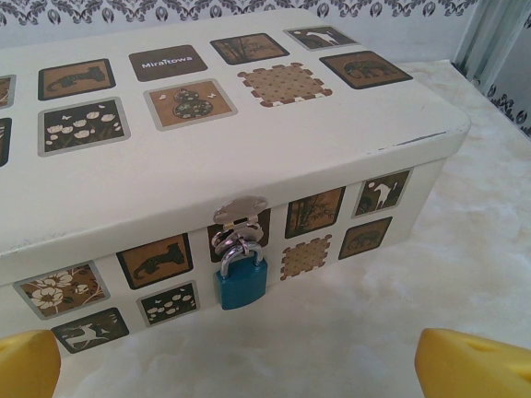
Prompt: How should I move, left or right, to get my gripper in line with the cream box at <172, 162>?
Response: Left for the cream box at <172, 162>.

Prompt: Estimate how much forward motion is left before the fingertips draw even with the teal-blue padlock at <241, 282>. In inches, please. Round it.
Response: About 3 in along the axis.

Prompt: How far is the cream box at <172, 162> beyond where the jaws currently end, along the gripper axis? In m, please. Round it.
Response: The cream box at <172, 162> is 0.07 m ahead.

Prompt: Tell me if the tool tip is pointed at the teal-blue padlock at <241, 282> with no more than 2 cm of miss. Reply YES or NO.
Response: NO.

